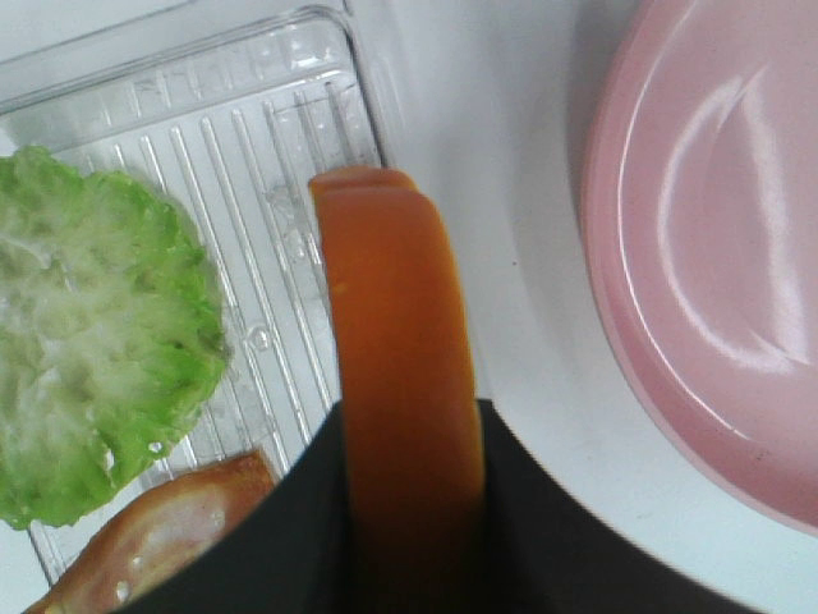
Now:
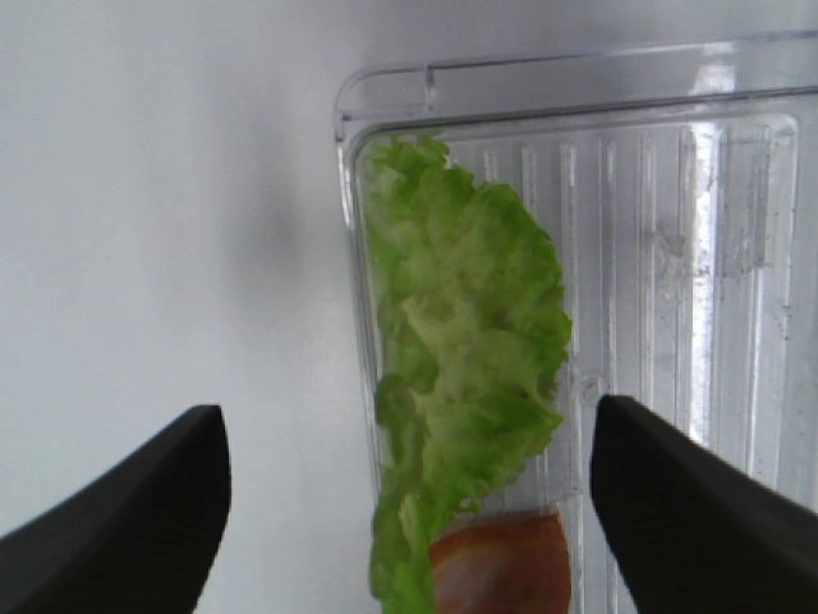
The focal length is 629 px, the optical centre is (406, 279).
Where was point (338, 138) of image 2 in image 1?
out of view
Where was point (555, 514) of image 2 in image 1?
[257, 451]
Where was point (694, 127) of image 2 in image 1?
[272, 94]
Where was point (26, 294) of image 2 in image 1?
out of view
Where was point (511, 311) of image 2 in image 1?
[152, 276]
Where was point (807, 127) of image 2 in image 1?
[365, 75]
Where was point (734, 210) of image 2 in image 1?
[329, 158]
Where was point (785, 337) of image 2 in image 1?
hidden
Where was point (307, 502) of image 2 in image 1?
hidden
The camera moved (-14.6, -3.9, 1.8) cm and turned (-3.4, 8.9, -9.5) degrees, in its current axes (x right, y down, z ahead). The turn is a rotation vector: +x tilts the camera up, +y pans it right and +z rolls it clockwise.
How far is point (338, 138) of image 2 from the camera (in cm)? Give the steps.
Same point in image 1: out of view, so can't triangulate
Depth ≈ 17.7 cm
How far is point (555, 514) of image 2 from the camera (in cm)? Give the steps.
Same point in image 1: (257, 451)
Lens distortion: small
Without the rotation = (257, 451) rotated by (3.4, -8.9, 9.5) degrees = (127, 384)
Shift in x = 127 - 555 = -428 px
Pixels from centre = 127 - 406 = -279 px
Depth = (focal length × move right - pixels from centre × move ahead) / shift = (629 × (-14.6) - (-279) × 1.8) / (-428) = (-9183.4 - (-502.2)) / (-428) = -8681.2 / (-428) = 20.3 cm
